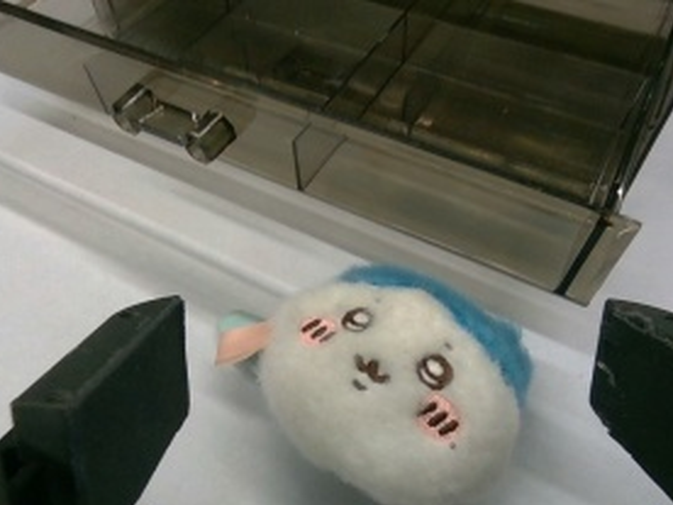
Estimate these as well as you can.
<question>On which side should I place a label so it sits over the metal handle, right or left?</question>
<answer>left</answer>
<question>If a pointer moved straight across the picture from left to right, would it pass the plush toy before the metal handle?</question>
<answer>no</answer>
